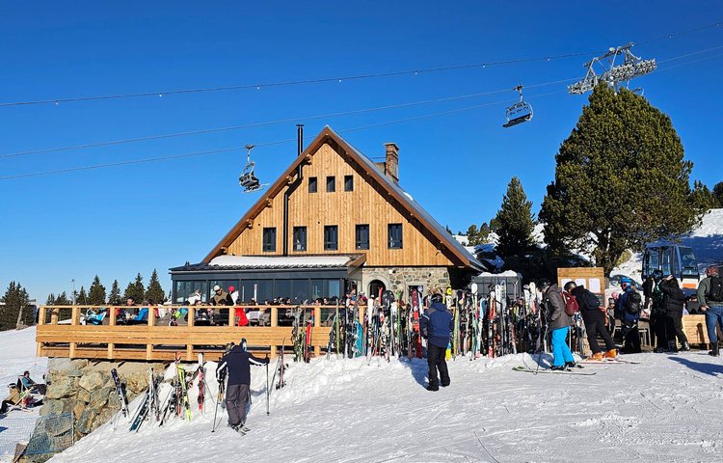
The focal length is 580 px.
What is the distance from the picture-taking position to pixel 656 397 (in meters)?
8.16

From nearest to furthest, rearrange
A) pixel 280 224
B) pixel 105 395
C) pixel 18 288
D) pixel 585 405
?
pixel 585 405, pixel 105 395, pixel 280 224, pixel 18 288

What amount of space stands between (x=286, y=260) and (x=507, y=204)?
61.3 ft

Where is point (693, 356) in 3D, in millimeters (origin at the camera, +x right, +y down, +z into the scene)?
(6492, 2440, 11352)

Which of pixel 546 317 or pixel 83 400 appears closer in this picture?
pixel 546 317

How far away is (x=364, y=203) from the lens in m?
25.6

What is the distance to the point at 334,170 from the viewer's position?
2630 centimetres

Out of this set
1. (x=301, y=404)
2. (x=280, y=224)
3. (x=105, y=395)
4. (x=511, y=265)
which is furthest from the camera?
(x=511, y=265)

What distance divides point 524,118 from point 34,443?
16883 millimetres

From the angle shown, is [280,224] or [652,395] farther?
[280,224]

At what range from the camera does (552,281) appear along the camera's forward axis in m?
33.3

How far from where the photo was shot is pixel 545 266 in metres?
34.0

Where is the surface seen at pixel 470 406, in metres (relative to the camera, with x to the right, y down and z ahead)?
(1.62, 2.59, 8.59)

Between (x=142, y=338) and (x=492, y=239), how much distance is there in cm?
4374

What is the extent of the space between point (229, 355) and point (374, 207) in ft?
51.8

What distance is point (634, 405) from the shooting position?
7828mm

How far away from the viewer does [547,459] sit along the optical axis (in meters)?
5.92

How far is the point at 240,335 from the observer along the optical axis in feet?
47.6

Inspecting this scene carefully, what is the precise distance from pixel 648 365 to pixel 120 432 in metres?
10.4

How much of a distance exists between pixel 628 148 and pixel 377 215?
45.5ft

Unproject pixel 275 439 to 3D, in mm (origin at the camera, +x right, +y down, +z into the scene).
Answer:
(-1304, 3139, 8773)

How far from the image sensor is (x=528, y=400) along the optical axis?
8.46m

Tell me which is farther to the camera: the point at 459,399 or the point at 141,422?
the point at 141,422
